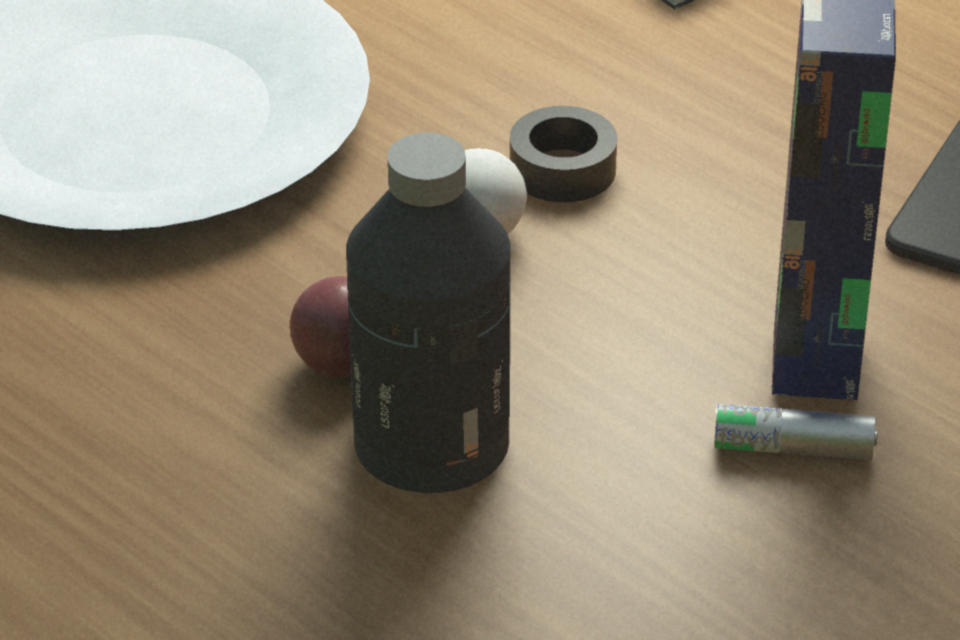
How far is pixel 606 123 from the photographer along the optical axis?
130.7 centimetres

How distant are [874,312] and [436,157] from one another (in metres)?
0.253

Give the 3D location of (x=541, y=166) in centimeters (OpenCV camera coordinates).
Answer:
(2.8, -7.0, 128.2)

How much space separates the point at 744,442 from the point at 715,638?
10.3 centimetres

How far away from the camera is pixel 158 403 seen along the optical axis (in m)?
1.186

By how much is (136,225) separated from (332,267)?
8.9cm

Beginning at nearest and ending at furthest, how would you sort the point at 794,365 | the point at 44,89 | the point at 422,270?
1. the point at 422,270
2. the point at 794,365
3. the point at 44,89

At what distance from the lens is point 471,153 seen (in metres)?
1.250

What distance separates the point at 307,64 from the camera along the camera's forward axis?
135.7 cm

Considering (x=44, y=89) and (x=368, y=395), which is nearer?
(x=368, y=395)

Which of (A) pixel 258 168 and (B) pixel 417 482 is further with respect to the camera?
(A) pixel 258 168

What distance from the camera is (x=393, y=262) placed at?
3.542 feet

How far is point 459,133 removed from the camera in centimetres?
133.4

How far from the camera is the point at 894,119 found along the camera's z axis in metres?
1.341

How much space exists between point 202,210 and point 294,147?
2.64 inches

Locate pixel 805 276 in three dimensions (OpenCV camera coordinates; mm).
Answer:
(133, -18, 1146)

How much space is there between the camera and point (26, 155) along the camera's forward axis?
1314 mm
